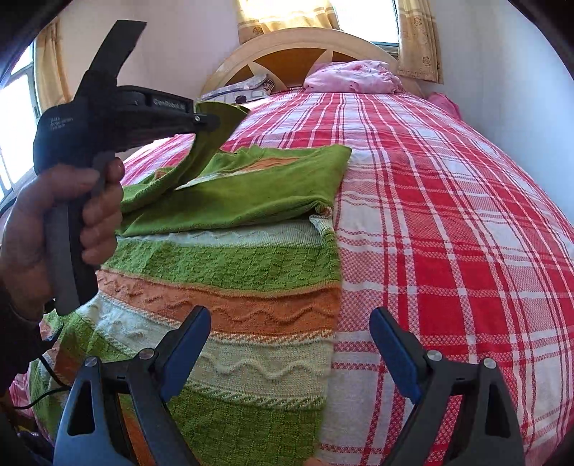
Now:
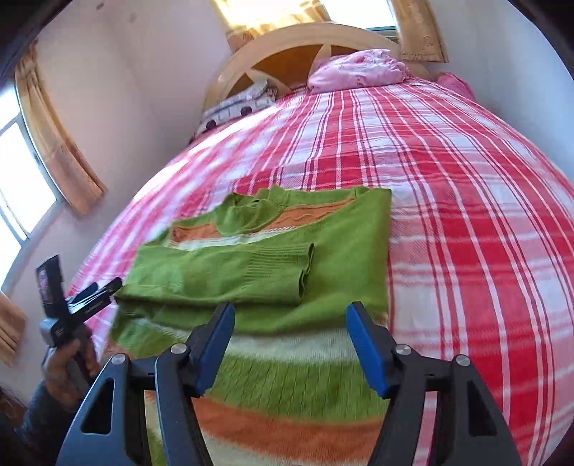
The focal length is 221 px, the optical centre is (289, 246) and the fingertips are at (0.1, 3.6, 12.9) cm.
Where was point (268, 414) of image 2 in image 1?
[211, 286]
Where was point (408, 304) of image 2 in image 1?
[353, 214]
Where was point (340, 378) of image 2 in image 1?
[285, 256]
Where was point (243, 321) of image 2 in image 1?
[204, 219]
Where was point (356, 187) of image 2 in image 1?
[322, 147]
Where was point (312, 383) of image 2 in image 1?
[258, 259]
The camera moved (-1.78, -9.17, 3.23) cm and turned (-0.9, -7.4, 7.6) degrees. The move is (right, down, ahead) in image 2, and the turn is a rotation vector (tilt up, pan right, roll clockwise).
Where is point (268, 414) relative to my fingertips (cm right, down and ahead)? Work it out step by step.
Same point in image 1: (211, 286)
Lens distortion: too large to triangulate
Depth ≈ 13.0 cm
Right of the camera ≈ -1.6 cm
Down from the camera ≈ 12.5 cm
From the fingertips = (right, down, depth) - fingertips = (-1.6, 12.5, 13.0) - (0.1, 3.6, 12.9) = (-1.7, 8.9, 0.1) cm
Would closing now pinch that exact spot? no
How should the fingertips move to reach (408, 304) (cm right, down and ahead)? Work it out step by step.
Same point in image 1: (353, 214)
Lens distortion: too large to triangulate
Depth ≈ 16.3 cm
Right of the camera ≈ 10.1 cm
Down from the camera ≈ 4.9 cm
From the fingertips = (right, down, depth) - fingertips = (10.1, 4.9, 16.3) - (0.1, 3.6, 12.9) = (10.0, 1.3, 3.4) cm
Would closing now pinch that exact spot? no
